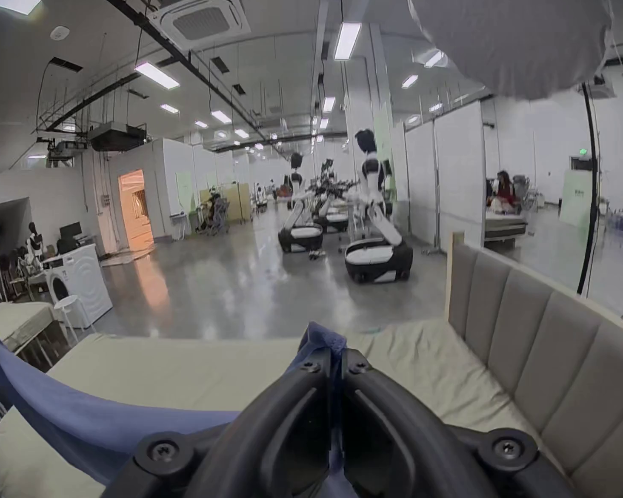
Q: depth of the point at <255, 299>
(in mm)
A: Roughly 2443 mm from the viewpoint.
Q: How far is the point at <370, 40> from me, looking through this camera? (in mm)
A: The camera is 4450 mm from the point at <370, 40>.
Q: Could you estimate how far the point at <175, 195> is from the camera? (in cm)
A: I'd say 650.0 cm.
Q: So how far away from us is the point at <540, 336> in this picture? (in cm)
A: The depth is 36.8 cm.
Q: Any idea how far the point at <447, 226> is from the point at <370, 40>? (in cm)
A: ~527.1 cm
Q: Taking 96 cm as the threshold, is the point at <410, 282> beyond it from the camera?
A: Yes
